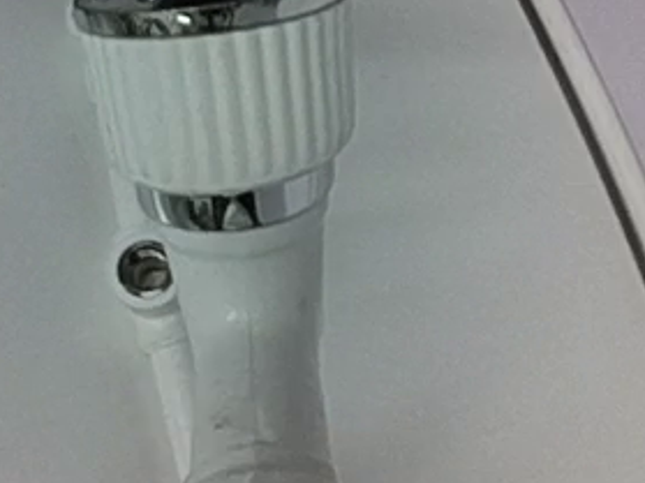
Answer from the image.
Q1. depth of the white plastic faucet @ column 220, row 128
(Unit: inches)
A1. 3.5 in

Q2. Depth reading at the spot at pixel column 410, row 440 (inches)?
A2. 18.0 in

Q3. Please report the distance between the lens and the spot at pixel column 488, row 253. (Unit: inches)
A3. 21.1 in

